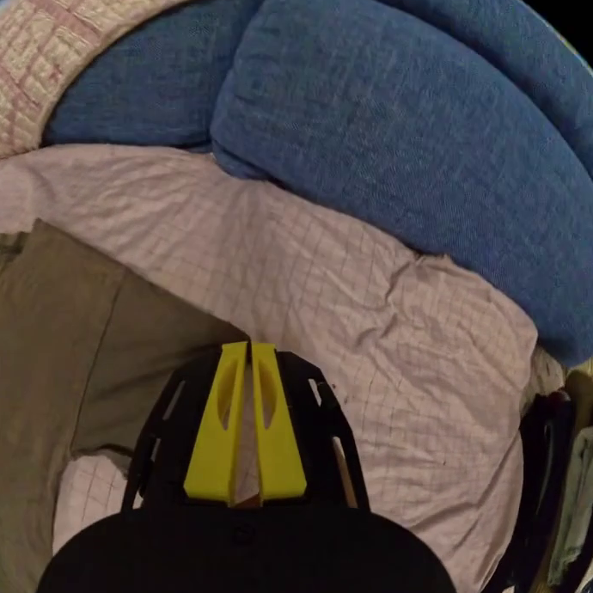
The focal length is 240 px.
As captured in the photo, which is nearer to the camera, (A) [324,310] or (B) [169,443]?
(B) [169,443]

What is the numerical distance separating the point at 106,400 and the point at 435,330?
1.110ft

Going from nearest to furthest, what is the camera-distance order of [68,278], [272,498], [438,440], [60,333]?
1. [272,498]
2. [60,333]
3. [68,278]
4. [438,440]

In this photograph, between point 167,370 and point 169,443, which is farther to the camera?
point 167,370

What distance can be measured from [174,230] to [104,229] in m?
0.081

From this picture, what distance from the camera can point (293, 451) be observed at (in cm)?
6.1

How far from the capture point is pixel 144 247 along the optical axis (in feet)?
0.689

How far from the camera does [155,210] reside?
23.5 centimetres

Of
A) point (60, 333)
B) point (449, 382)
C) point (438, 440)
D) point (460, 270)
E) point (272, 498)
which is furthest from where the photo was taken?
point (460, 270)

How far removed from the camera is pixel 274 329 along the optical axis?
0.205m

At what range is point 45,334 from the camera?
0.434 feet

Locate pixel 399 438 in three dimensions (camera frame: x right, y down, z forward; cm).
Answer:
(10.3, 12.8, 19.4)

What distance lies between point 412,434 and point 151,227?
1.113ft

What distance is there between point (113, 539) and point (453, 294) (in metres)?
0.362

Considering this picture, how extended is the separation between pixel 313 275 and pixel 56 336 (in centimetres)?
24.6

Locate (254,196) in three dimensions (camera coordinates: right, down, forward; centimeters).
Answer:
(-4.7, -12.4, 28.5)

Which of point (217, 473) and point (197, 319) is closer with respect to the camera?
point (217, 473)

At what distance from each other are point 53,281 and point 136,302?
0.096 m

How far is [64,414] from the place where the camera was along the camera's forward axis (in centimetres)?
11.1

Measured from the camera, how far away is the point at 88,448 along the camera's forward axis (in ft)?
0.354

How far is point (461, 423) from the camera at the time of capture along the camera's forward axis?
22.5 cm

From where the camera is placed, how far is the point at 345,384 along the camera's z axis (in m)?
0.201

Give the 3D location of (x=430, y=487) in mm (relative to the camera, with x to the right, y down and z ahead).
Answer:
(149, 184, 178)
